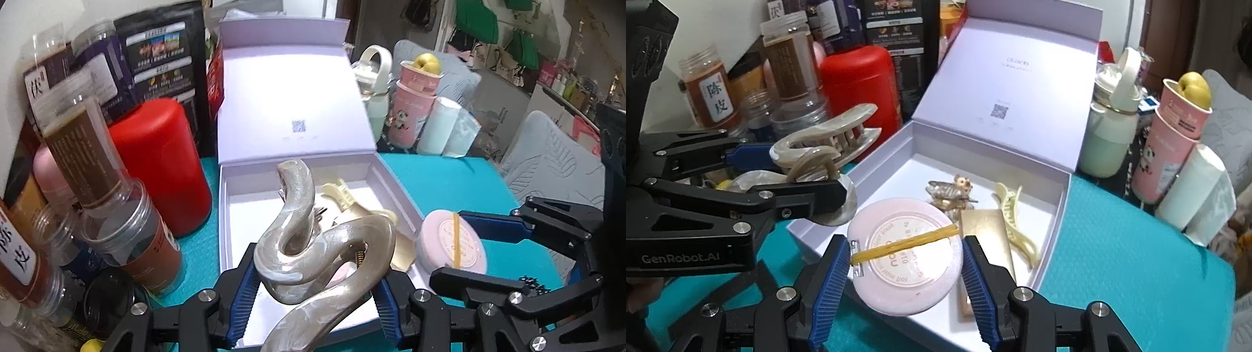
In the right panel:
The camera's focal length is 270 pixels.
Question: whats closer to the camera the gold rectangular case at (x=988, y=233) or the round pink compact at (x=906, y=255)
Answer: the round pink compact

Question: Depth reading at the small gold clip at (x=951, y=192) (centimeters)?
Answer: around 29.5 cm

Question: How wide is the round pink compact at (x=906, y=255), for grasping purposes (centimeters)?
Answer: around 4.6 cm

